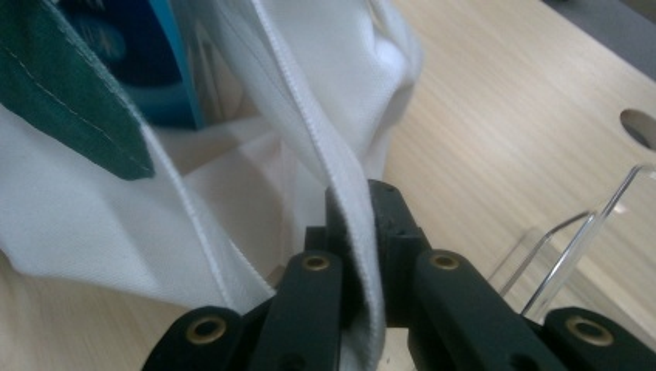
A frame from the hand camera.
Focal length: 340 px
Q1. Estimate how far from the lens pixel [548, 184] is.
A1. Relative to the camera, pixel [548, 184] sits at a depth of 9.7 inches.

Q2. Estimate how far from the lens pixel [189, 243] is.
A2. Relative to the camera, pixel [189, 243] sits at a depth of 5.5 inches.

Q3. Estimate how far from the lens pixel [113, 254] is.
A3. Relative to the camera, pixel [113, 254] sits at a depth of 5.8 inches.

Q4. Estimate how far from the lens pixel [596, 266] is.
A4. Relative to the camera, pixel [596, 266] sits at a depth of 8.7 inches.

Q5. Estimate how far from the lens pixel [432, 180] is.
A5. Relative to the camera, pixel [432, 180] sits at a depth of 9.0 inches.

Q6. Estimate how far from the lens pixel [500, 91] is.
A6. Relative to the camera, pixel [500, 91] sits at a depth of 11.3 inches.

